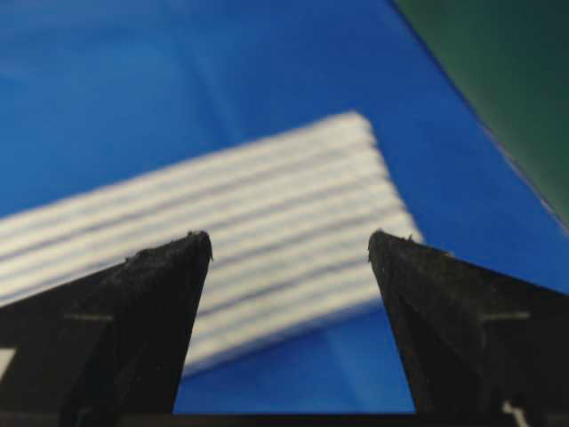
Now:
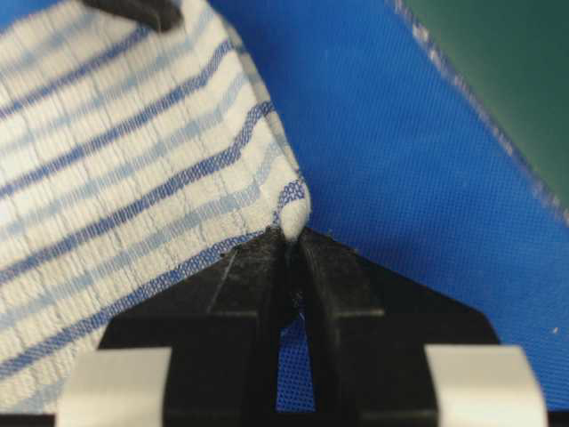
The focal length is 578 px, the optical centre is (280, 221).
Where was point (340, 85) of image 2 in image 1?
[473, 182]
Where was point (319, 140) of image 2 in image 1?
[461, 207]
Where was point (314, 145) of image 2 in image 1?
[458, 209]
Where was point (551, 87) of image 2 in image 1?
out of view
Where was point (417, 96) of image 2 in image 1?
[515, 193]
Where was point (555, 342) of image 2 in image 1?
out of view
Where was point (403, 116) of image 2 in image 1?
[507, 201]
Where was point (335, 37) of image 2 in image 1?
[471, 159]
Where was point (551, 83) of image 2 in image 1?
out of view
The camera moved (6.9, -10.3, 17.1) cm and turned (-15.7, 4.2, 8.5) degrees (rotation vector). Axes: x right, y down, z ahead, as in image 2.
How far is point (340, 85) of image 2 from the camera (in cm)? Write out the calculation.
Same point in image 1: (473, 182)
Lens distortion: small
Corrected for the turn = (473, 182) rotated by (15.7, -4.2, -8.5) degrees = (417, -8)
Disparity in y = -8 − 85 = -93 px
Pixels from centre = -8 − 221 = -229 px
Depth = (focal length × move down − pixels from centre × move ahead) / disparity = (578 × (-10.3) − (-229) × 17.1) / (-93) = (-5953.4 − (-3915.9)) / (-93) = -2037.5 / (-93) = 21.9 cm
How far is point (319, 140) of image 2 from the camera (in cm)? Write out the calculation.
Same point in image 1: (461, 207)
Lens distortion: small
Corrected for the turn = (461, 207) rotated by (15.7, -4.2, -8.5) degrees = (407, 21)
Disparity in y = 21 − 140 = -119 px
Pixels from centre = 21 − 221 = -200 px
Depth = (focal length × move down − pixels from centre × move ahead) / disparity = (578 × (-10.3) − (-200) × 17.1) / (-119) = (-5953.4 − (-3420)) / (-119) = -2533.4 / (-119) = 21.3 cm
